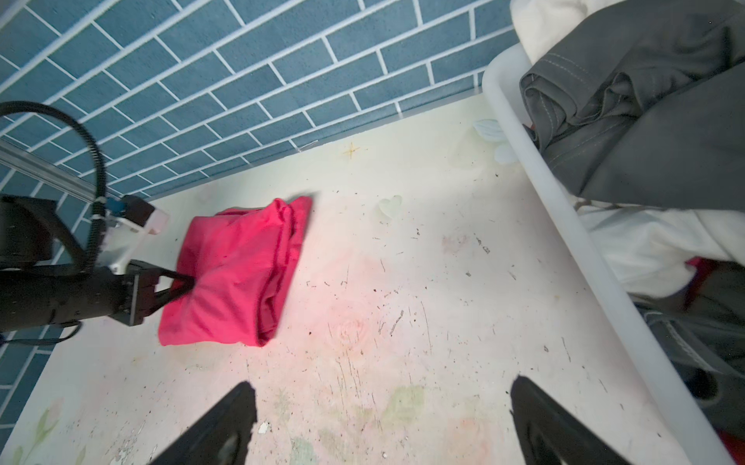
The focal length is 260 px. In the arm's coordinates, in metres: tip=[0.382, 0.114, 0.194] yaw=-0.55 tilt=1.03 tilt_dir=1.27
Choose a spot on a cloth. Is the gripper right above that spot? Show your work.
Cloth: pixel (239, 255)
Where the gripper would land: (451, 396)
Error right in the image ≈ -0.276 m
Error up in the image ≈ 0.172 m
Image right, in the arm's axes = (cos(yaw), sin(yaw)) = (cos(-0.55), sin(-0.55)) = (0.853, -0.523)
Image up, in the arm's axes = (-sin(yaw), cos(yaw)) = (0.523, 0.853)
Move = error right * image right + error up * image up = -0.276 * (0.853, -0.523) + 0.172 * (0.523, 0.853) = (-0.145, 0.291) m
Goal = tip + move = (0.382, 0.114) + (-0.145, 0.291) = (0.237, 0.405) m
Length of the move = sqrt((-0.145)^2 + 0.291^2) = 0.325 m
Lined up (within 0.02 m)? 0.325 >= 0.02, so no
